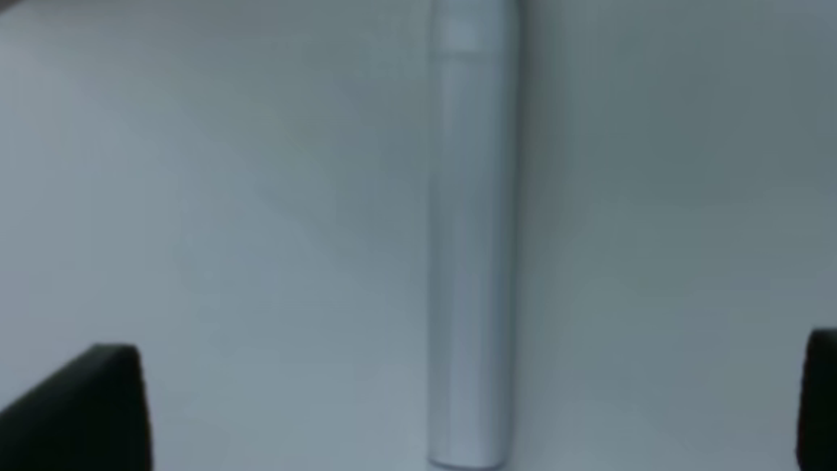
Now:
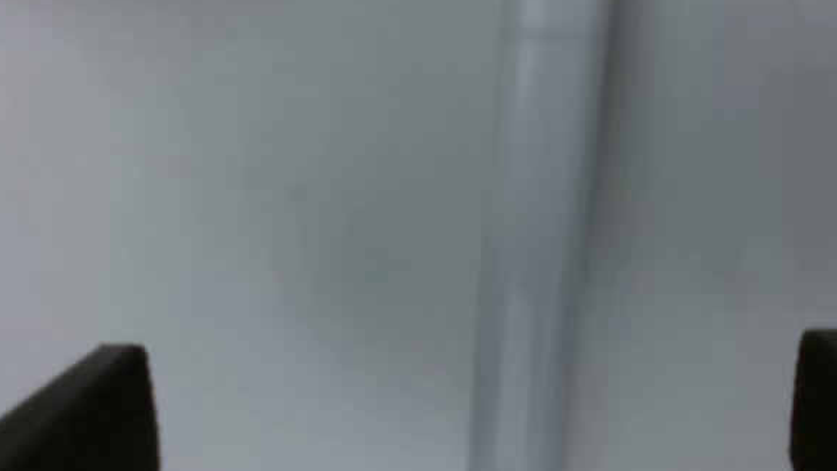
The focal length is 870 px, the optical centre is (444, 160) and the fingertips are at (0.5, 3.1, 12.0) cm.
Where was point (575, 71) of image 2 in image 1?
[490, 88]
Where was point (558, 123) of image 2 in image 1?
[478, 133]
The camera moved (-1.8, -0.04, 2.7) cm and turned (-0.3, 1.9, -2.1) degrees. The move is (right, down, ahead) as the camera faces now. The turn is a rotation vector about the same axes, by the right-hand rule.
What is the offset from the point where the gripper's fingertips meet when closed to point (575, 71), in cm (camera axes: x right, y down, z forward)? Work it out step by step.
In image 1: (490, 88)
Lens distortion: small
With the camera's turn undone = (490, 88) rotated by (0.3, -1.9, 2.1) degrees = (464, 85)
Parallax in x = 464 - 575 = -111 px
Pixels from centre = 464 - 444 = 20 px
Depth = (focal length · move right - pixels from centre · move ahead) / parallax = (870 · (-1.8) - 20 · 2.7) / (-111) = (-1566 - 54) / (-111) = -1620 / (-111) = 14.6 cm
Right of the camera = (x - centre x) · depth / focal length = (575 - 444) · 14.6 / 870 = 2.2 cm
Down from the camera = (y - centre y) · depth / focal length = (71 - 160) · 14.6 / 870 = -1.5 cm
Offset = (right, down, depth) - fingertips = (2.2, -1.5, 14.6) - (0.5, 3.1, 12.0) = (1.7, -4.6, 2.6) cm
Between the fingers? no
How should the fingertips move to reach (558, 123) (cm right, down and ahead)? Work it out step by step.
In image 1: (478, 133)
Lens distortion: small
With the camera's turn undone = (478, 133) rotated by (0.3, -1.9, 2.1) degrees = (450, 129)
Parallax in x = 450 - 558 = -108 px
Pixels from centre = 450 - 444 = 6 px
Depth = (focal length · move right - pixels from centre · move ahead) / parallax = (870 · (-1.8) - 6 · 2.7) / (-108) = (-1566 - 16.2) / (-108) = -1582.2 / (-108) = 14.7 cm
Right of the camera = (x - centre x) · depth / focal length = (558 - 444) · 14.7 / 870 = 1.9 cm
Down from the camera = (y - centre y) · depth / focal length = (123 - 160) · 14.7 / 870 = -0.6 cm
Offset = (right, down, depth) - fingertips = (1.9, -0.6, 14.7) - (0.5, 3.1, 12.0) = (1.4, -3.7, 2.7) cm
Between the fingers? no
